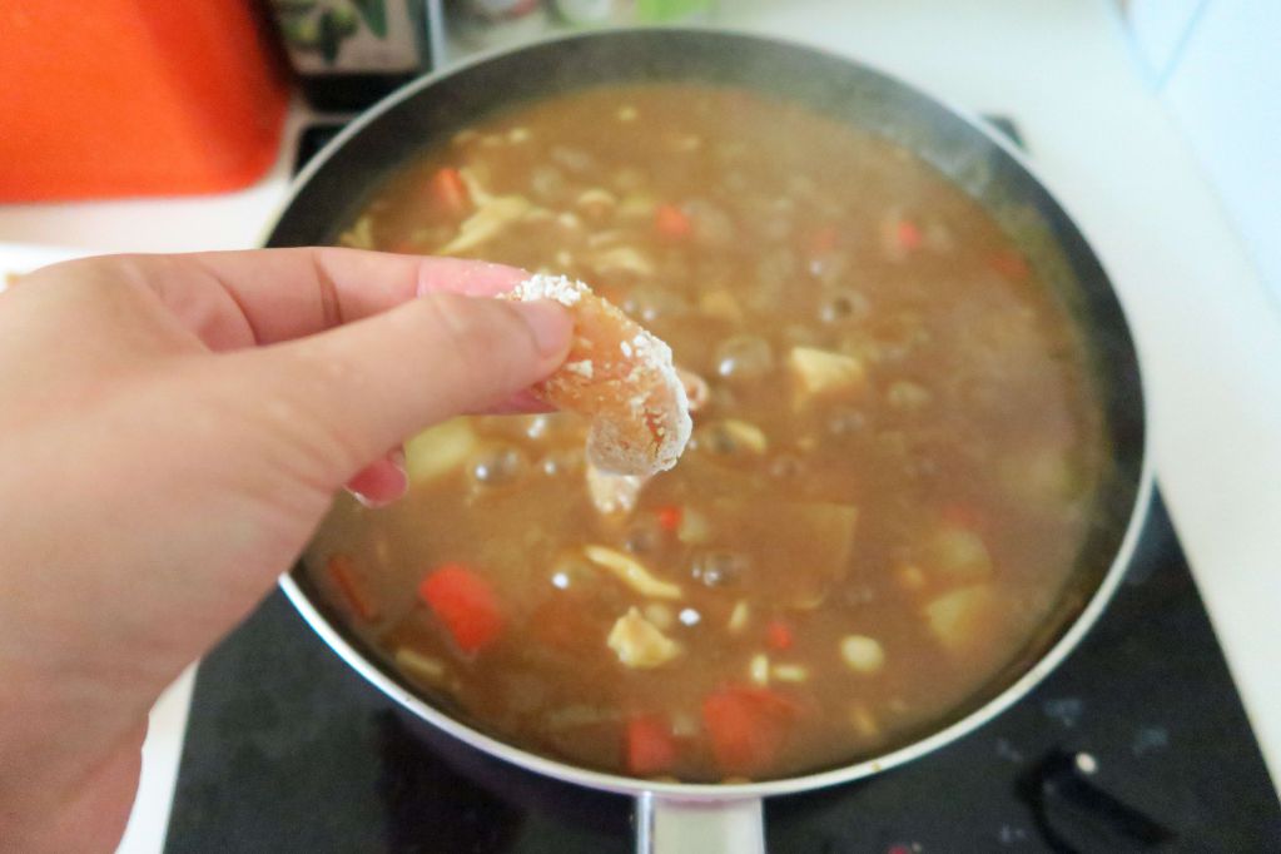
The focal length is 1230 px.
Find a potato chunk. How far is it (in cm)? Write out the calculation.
Pixel: (824, 373)
Opposite edges: (788, 366), (867, 378)
Apparent span = sqrt((867 - 788)^2 + (378 - 366)^2) = 80 px
Real span: about 2.7 cm
Depth = focal length * real span / apparent span = 1230 * 2.7 / 80 = 41.5 cm
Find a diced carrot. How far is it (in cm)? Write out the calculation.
Pixel: (746, 726)
Opposite edges: (713, 750), (788, 699)
Apparent span = sqrt((788 - 713)^2 + (750 - 699)^2) = 91 px
Real span: about 2.7 cm
Depth = focal length * real span / apparent span = 1230 * 2.7 / 91 = 36.5 cm
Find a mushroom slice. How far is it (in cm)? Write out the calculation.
Pixel: (631, 572)
Opposite edges: (584, 547), (678, 599)
Apparent span = sqrt((678 - 584)^2 + (599 - 547)^2) = 107 px
Real span: about 3.4 cm
Depth = focal length * real span / apparent span = 1230 * 3.4 / 107 = 39.1 cm
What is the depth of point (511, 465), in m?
0.406
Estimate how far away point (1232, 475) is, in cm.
42.9
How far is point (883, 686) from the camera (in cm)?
37.2
